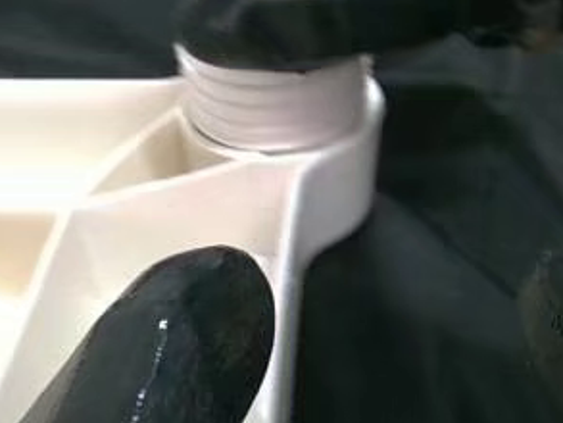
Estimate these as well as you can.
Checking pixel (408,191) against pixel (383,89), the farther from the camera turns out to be pixel (383,89).
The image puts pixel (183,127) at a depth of 9 inches.
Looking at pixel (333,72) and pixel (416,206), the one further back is pixel (416,206).
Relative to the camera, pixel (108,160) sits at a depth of 9 inches.
